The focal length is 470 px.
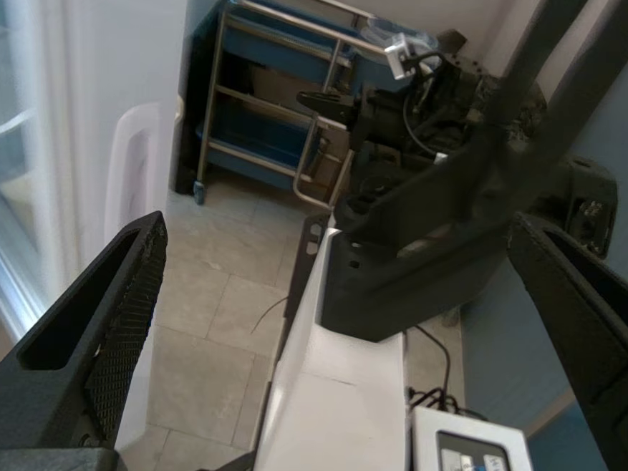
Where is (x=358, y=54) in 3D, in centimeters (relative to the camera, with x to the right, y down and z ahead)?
(16.6, -68.8, 180.8)

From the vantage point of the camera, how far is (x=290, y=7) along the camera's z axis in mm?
1958

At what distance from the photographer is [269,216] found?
2282 millimetres

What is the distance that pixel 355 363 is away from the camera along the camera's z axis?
0.284 metres

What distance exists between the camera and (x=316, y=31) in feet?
5.902

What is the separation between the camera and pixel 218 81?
1.964m

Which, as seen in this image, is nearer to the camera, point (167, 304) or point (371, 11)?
point (167, 304)

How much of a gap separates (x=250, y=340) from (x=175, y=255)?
470 millimetres

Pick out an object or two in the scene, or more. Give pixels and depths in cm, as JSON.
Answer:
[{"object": "metal trolley", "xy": [271, 91], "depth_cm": 199.7}]

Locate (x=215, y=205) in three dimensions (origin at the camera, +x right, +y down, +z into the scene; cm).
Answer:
(-46.5, -13.7, 219.0)

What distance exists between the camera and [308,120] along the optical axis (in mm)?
2014

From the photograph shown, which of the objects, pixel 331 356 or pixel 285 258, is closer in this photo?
pixel 331 356

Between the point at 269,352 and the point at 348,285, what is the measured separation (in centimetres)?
149.0

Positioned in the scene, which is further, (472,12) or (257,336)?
(472,12)

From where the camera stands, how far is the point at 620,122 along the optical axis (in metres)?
1.286

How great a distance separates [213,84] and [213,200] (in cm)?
53.9

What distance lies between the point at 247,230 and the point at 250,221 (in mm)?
65

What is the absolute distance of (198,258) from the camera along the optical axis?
1.922 m
